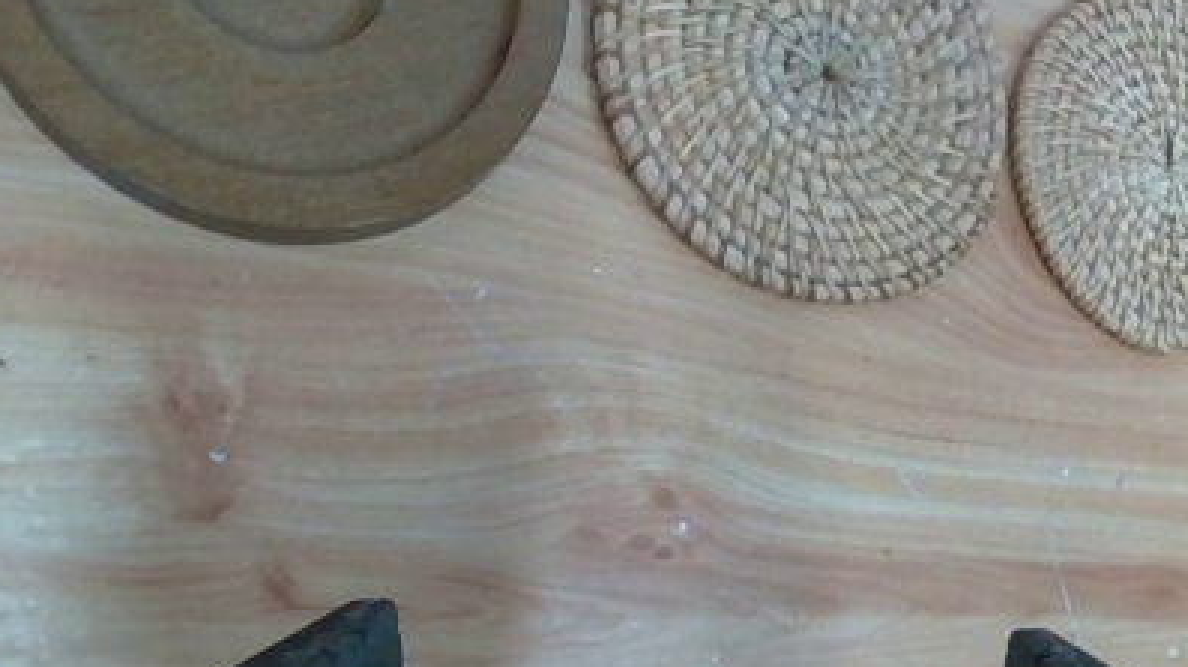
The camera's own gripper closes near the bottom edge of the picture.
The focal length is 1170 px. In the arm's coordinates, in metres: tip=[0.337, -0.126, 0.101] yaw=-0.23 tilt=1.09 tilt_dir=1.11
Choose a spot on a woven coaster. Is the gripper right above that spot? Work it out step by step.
Woven coaster: pixel (794, 55)
Spot straight below the gripper: (516, 661)
Error right in the picture ≈ 0.053 m
Error up in the picture ≈ 0.137 m
Picture right, in the arm's axes = (cos(yaw), sin(yaw)) = (cos(-0.23), sin(-0.23)) = (0.974, -0.228)
Picture up, in the arm's axes = (-sin(yaw), cos(yaw)) = (0.228, 0.974)
Move = error right · picture right + error up · picture up = 0.053 · (0.974, -0.228) + 0.137 · (0.228, 0.974) = (0.083, 0.121) m
Target = tip + move = (0.337, -0.126) + (0.083, 0.121) = (0.420, -0.005) m
Length of the move = √(0.083² + 0.121²) = 0.147 m
Lined up (within 0.02 m)? 0.147 ≥ 0.02, so no
